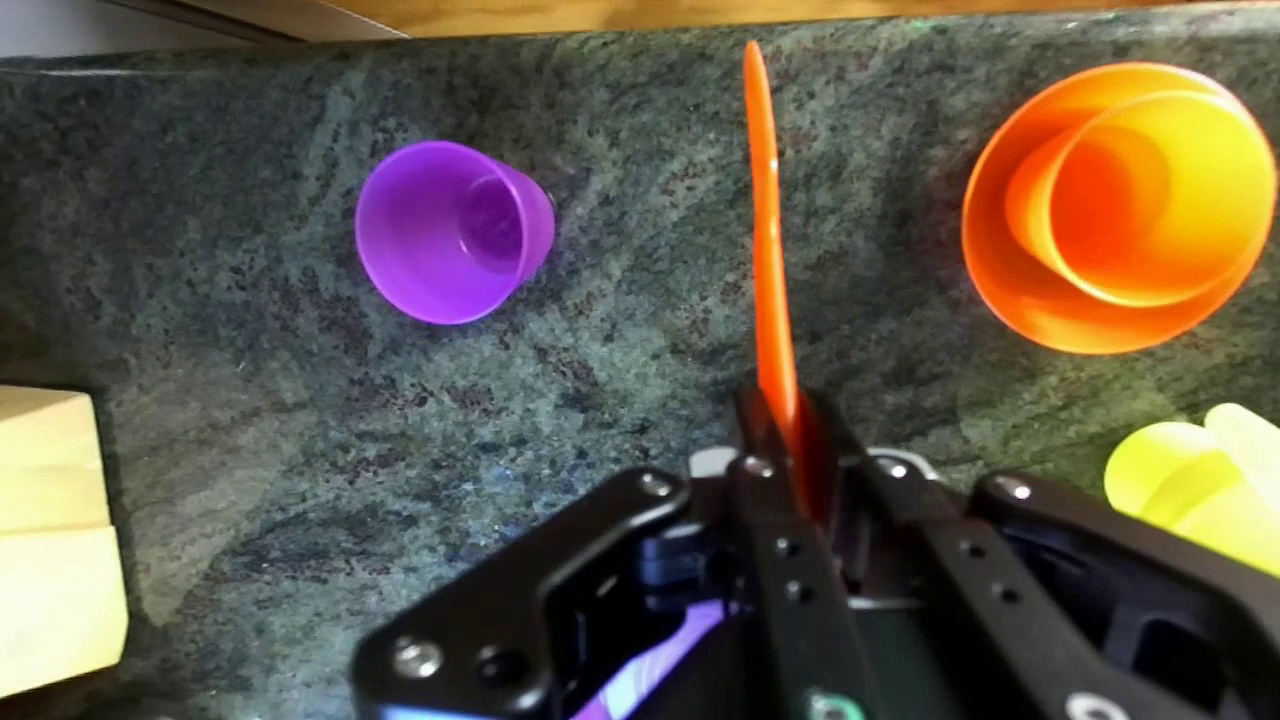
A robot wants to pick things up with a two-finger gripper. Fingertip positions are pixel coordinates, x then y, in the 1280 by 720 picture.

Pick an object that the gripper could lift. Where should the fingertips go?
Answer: [[446, 130], [487, 325]]

